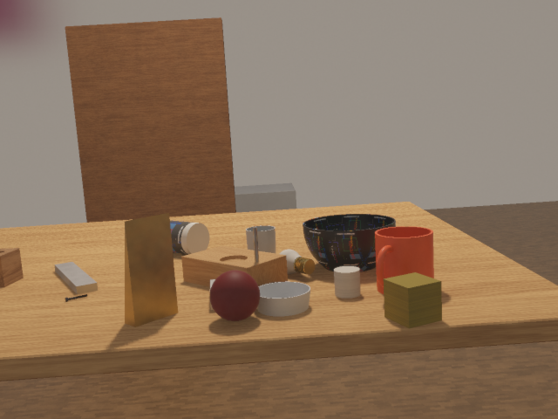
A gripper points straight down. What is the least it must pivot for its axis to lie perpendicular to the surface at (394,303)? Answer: roughly 90 degrees
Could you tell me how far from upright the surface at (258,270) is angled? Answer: roughly 1 degree
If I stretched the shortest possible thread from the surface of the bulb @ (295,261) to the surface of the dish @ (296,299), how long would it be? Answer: roughly 4 inches
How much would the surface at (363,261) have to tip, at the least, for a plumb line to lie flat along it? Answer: roughly 34 degrees
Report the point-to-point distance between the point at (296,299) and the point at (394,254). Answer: roughly 6 inches
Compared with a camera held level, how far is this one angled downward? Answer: roughly 9 degrees
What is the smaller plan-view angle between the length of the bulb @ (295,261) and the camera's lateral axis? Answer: roughly 52 degrees
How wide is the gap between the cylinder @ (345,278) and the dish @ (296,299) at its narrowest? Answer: roughly 2 inches
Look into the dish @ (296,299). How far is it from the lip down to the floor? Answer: roughly 1 inch
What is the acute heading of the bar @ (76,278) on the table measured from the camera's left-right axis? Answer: roughly 60 degrees
